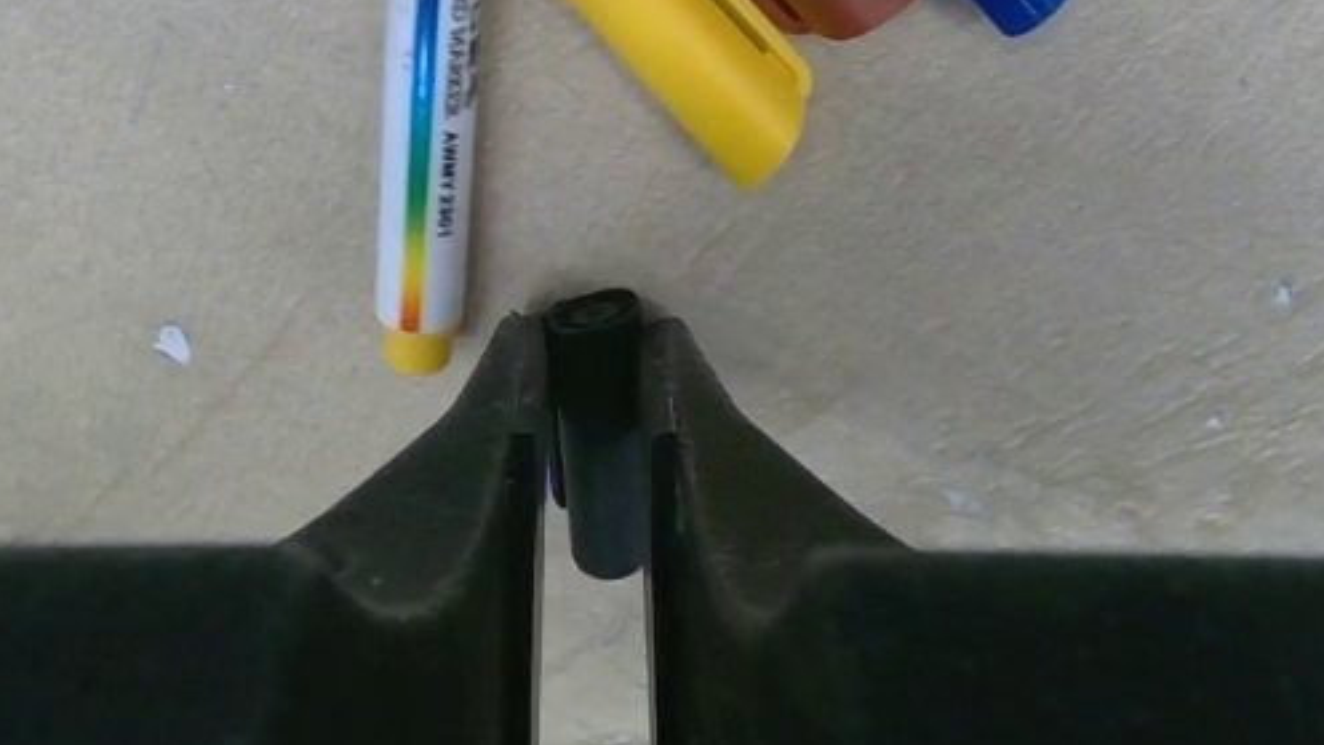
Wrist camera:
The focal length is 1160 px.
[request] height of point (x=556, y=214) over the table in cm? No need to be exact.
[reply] 0 centimetres
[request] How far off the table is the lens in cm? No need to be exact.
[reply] 13 centimetres
